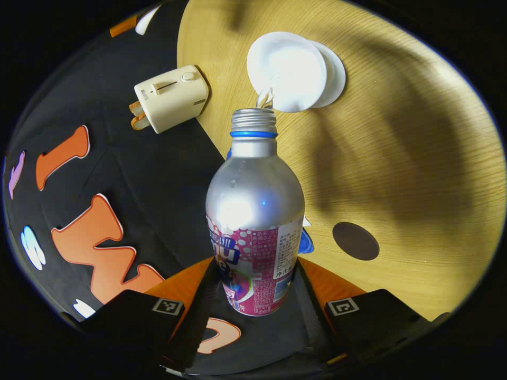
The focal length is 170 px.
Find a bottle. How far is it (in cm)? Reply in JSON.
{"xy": [256, 197], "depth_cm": 8.2}
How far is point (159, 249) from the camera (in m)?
0.344
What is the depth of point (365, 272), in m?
0.241
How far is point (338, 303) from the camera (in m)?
0.061
